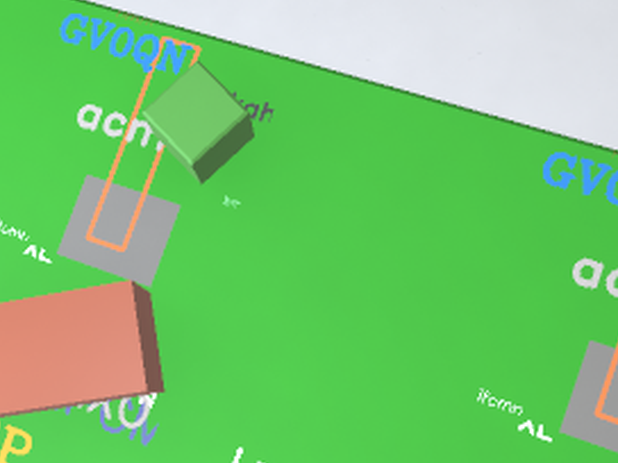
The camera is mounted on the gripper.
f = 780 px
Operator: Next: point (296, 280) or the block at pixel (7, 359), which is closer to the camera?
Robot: the block at pixel (7, 359)
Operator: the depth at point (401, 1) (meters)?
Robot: 1.098 metres
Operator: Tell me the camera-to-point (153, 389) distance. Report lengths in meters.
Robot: 0.215 metres
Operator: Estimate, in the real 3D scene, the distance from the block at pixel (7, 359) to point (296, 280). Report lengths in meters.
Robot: 0.089 metres
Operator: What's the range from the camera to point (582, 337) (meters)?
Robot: 0.236 metres
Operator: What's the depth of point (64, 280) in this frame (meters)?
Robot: 0.240 metres
